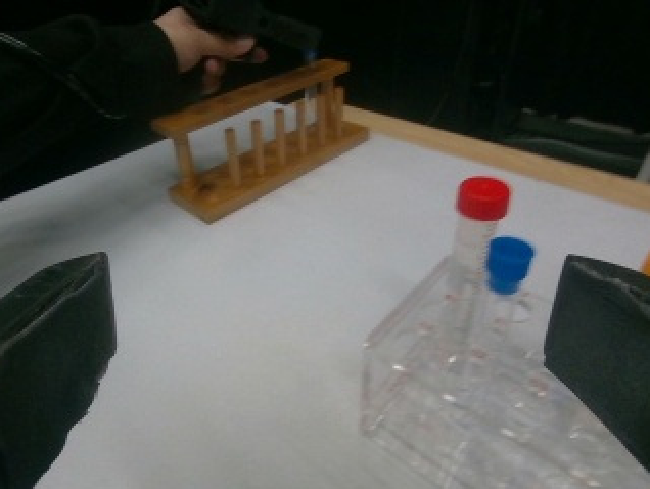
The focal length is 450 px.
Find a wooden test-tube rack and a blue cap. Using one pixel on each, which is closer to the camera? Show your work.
Wooden test-tube rack: pixel (213, 191), depth ≈ 43.0 cm
Blue cap: pixel (512, 250), depth ≈ 16.9 cm
Compare the depths: 16.9 < 43.0
Answer: blue cap
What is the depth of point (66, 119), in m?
0.343
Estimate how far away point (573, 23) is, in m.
1.777
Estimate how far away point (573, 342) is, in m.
0.082
